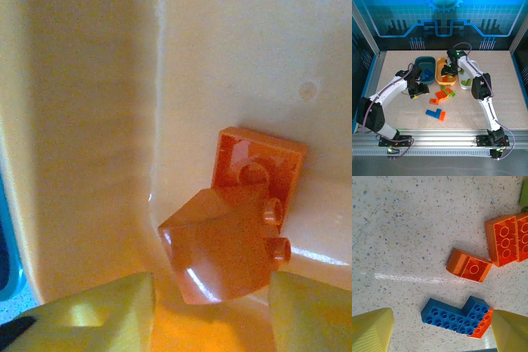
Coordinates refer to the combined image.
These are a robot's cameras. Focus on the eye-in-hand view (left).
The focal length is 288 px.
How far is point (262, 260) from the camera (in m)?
0.099
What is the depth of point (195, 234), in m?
0.094
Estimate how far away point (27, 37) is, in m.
0.085
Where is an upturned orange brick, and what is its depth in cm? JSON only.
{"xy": [261, 165], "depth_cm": 10.6}
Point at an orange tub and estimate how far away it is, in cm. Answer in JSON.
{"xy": [82, 146], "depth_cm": 11.1}
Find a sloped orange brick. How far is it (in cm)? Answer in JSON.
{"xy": [221, 252], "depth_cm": 9.4}
